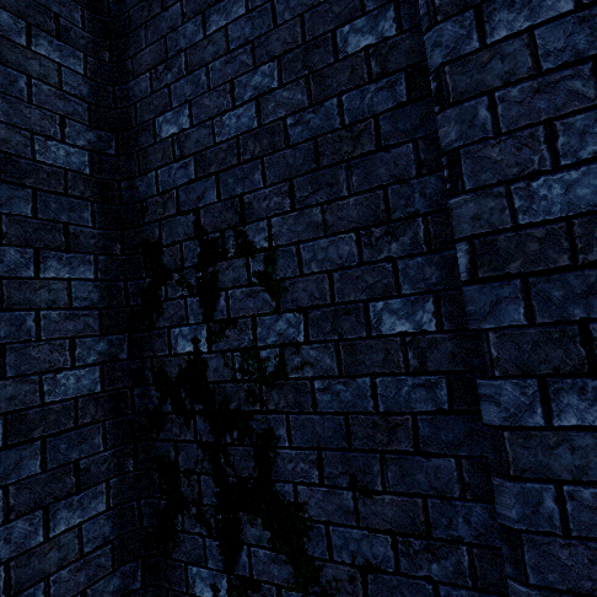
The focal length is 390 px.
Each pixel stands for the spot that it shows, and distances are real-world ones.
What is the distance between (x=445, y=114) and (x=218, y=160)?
1553mm

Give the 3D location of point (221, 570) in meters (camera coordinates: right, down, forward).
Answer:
(-0.47, 1.69, 2.59)

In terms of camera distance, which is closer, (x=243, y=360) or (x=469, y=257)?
(x=469, y=257)

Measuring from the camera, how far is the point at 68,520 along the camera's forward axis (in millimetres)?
2598

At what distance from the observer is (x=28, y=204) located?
259 cm

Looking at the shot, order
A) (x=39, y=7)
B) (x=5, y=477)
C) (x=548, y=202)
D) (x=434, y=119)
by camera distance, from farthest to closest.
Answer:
(x=39, y=7) > (x=5, y=477) > (x=434, y=119) > (x=548, y=202)

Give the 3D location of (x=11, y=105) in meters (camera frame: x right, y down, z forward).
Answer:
(-1.80, -1.23, 2.57)

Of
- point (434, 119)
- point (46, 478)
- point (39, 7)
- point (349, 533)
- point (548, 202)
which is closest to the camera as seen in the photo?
point (548, 202)

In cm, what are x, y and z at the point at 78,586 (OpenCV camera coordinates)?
(-133, 175, 261)

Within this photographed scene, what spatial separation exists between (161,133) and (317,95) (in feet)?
4.28

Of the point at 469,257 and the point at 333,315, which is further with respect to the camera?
the point at 333,315

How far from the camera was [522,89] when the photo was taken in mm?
1408

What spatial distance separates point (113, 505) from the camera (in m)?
2.84

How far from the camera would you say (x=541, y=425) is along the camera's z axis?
1399mm

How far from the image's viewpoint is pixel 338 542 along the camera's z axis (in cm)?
216

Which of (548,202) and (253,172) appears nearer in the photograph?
(548,202)

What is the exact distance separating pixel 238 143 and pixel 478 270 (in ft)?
5.70

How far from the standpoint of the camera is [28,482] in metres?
2.45

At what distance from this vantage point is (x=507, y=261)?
145cm

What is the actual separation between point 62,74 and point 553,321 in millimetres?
3446

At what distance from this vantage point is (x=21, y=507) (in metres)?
2.40

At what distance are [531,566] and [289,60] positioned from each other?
107 inches

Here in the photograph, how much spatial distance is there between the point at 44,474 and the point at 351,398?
1.90 meters
